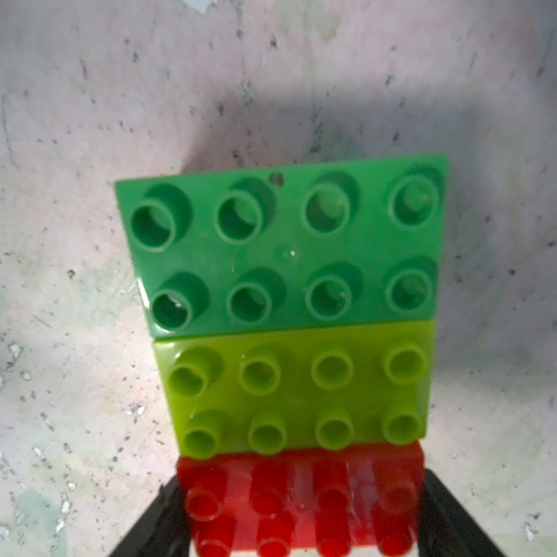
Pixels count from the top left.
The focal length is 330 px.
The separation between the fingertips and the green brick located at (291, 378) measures 4 cm.
